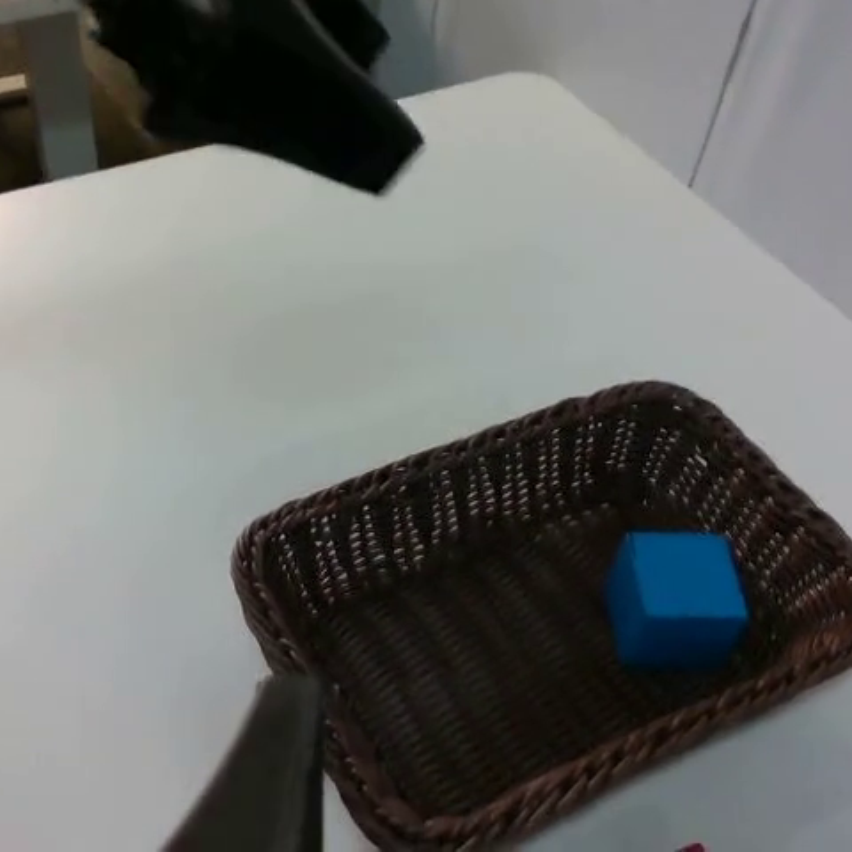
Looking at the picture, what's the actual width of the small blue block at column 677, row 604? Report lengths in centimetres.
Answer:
6.9 centimetres, roughly.
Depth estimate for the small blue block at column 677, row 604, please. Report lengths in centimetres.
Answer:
The small blue block at column 677, row 604 sits about 52.8 centimetres away.
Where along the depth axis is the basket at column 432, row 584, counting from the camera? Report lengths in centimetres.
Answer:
Somewhere near 59.8 centimetres.
